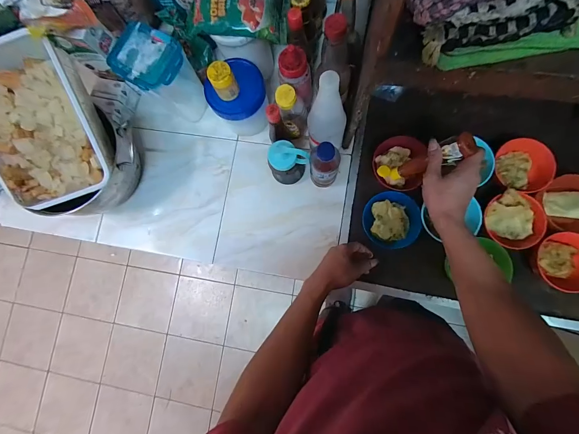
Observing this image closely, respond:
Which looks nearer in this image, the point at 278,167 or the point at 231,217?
the point at 278,167

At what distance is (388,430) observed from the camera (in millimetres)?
248

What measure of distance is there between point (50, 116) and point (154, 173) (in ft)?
0.70

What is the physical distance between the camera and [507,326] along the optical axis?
0.34m

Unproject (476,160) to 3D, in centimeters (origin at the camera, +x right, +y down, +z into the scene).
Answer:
(30.4, -9.2, 45.3)

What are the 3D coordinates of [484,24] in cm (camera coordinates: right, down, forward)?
(21.2, -20.9, 30.3)

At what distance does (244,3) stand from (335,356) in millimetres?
612

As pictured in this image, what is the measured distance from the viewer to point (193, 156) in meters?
0.69

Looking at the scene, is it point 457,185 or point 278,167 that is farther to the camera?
point 278,167

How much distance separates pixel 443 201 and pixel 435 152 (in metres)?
0.09

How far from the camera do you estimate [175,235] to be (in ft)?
2.19

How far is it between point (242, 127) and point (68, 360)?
1.66m

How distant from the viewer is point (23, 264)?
158.3cm

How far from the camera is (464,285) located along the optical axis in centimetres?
39.6

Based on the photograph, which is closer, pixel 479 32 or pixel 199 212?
pixel 479 32

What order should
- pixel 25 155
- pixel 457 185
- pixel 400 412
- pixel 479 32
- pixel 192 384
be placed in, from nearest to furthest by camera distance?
pixel 400 412 < pixel 479 32 < pixel 457 185 < pixel 25 155 < pixel 192 384

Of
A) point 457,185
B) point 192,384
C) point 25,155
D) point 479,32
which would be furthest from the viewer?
point 192,384

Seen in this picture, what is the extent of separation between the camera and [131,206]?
677mm

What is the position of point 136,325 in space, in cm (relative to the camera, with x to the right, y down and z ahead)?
(-78.5, 55.9, 144.8)

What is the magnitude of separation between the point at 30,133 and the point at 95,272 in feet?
3.94

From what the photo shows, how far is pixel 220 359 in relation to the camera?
4.476 ft

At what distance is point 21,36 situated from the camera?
0.55 meters

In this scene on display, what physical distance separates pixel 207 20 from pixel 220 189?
0.33m
